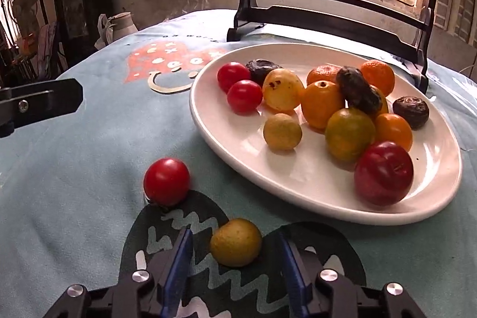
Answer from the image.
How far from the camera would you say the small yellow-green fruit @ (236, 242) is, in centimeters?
10.9
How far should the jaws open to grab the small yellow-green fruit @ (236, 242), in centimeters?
2.7
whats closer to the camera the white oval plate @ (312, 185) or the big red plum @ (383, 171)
big red plum
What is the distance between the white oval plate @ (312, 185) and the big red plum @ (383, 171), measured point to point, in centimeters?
4.9
